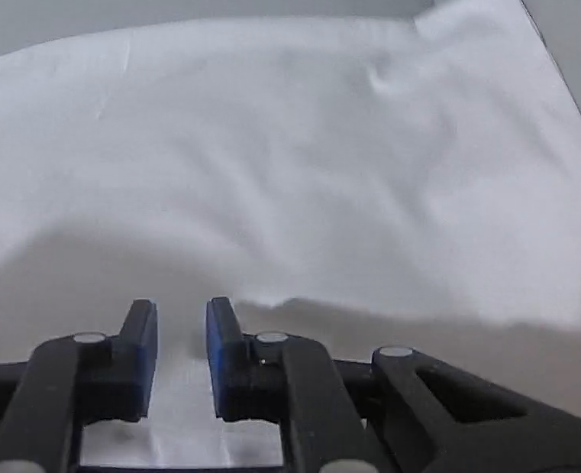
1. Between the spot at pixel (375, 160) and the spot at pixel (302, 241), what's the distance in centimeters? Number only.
5.4
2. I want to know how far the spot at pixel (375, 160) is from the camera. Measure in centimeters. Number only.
24.5
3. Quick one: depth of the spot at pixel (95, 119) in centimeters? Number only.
28.0
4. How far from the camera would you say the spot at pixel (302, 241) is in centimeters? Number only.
21.8
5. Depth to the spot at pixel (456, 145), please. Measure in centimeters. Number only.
24.6
